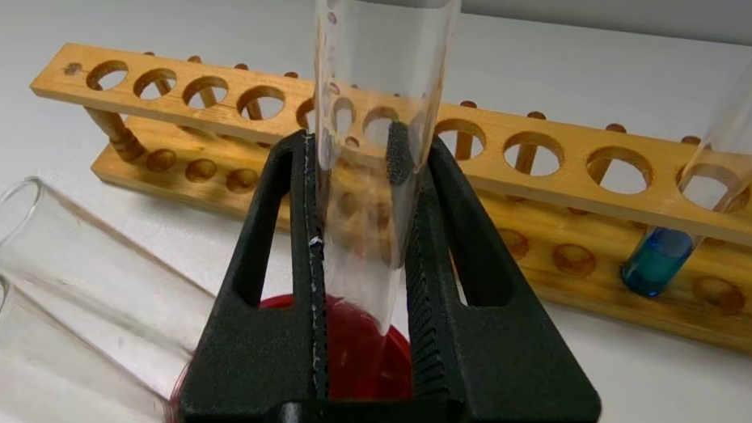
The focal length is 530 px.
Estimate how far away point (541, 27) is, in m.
0.377
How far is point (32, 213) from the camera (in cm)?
33.0
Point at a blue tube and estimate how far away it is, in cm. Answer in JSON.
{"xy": [659, 257], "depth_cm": 21.3}
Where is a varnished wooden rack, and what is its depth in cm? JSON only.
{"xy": [741, 302], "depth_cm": 22.9}
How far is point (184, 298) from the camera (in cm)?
28.0
